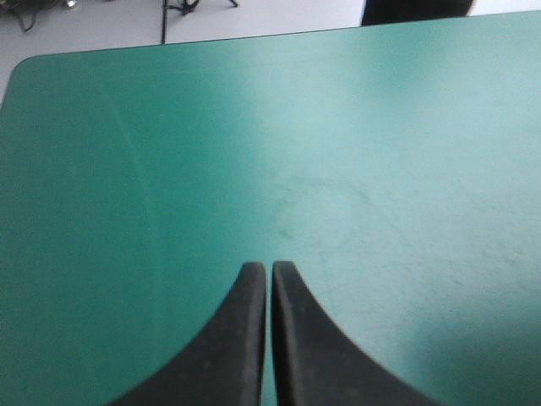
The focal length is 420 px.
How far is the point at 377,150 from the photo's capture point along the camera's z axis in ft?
1.43

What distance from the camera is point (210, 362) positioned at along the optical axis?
70 millimetres

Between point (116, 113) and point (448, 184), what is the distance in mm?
364

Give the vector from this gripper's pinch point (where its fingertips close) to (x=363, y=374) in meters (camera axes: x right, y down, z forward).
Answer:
(0.013, -0.001, -0.054)

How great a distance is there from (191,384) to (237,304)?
1.11 inches

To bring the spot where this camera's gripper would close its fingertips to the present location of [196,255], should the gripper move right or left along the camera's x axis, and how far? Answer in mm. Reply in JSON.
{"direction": "left", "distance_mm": 66}

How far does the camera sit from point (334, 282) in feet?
1.20

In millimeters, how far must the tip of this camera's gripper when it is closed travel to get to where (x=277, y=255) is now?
263

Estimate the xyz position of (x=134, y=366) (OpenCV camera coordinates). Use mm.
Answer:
(-106, 148, 339)

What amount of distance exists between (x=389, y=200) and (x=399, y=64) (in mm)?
184

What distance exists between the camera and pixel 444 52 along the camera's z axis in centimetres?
50.0

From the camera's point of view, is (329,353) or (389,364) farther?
(389,364)

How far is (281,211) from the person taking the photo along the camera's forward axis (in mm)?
403

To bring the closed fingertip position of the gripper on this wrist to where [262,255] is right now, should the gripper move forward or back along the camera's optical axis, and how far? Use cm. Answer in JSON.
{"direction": "forward", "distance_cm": 26.1}

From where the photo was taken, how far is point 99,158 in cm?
44.8

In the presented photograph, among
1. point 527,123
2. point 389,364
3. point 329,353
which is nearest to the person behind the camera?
point 329,353

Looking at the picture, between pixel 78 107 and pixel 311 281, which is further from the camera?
pixel 78 107

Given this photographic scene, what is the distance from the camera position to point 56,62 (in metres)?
0.53

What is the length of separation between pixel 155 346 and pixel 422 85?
0.38 m

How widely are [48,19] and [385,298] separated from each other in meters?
1.95

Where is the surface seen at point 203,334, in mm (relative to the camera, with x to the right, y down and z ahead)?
(-12, 29, 80)

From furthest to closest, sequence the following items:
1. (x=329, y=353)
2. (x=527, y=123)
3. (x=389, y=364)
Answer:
(x=527, y=123) → (x=389, y=364) → (x=329, y=353)

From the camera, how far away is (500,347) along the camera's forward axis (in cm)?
33.2

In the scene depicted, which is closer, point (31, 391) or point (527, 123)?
point (31, 391)

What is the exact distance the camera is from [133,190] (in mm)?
425

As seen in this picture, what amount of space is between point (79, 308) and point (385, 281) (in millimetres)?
266

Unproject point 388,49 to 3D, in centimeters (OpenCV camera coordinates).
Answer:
(14.7, -16.1, 50.9)
